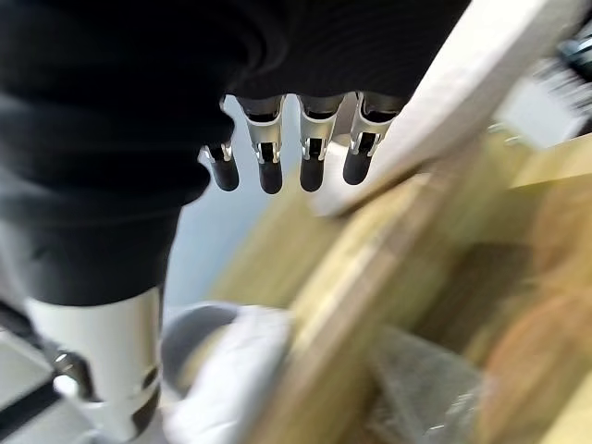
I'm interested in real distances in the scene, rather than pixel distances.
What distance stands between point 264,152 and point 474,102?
130 mm

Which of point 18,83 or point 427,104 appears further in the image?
point 427,104

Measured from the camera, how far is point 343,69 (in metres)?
0.069

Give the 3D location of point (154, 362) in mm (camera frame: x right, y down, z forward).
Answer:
(-34, 34, 79)

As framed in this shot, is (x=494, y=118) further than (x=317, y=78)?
Yes

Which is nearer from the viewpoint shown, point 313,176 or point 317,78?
point 317,78

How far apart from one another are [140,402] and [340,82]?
0.326ft

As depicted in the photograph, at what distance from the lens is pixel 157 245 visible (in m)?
0.061

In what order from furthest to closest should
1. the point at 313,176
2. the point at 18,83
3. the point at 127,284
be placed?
the point at 313,176, the point at 127,284, the point at 18,83

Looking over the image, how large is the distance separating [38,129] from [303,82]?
0.055 m

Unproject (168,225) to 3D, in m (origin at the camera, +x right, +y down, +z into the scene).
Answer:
(-0.024, -0.002, 0.061)

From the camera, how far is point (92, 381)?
6.9cm

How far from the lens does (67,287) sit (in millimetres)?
57

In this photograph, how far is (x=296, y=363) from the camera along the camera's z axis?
19.3cm

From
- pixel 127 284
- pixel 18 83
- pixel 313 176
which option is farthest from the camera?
pixel 313 176

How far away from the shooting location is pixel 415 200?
0.210m

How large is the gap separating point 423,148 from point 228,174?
133 millimetres

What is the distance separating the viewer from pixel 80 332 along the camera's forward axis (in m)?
0.063

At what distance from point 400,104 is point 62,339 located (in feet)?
0.411

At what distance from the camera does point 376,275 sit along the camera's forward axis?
0.670 feet

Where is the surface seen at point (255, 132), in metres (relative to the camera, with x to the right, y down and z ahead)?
(-0.013, -0.051, 0.143)

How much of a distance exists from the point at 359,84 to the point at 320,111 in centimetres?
5.6

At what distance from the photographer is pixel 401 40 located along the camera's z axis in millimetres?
63
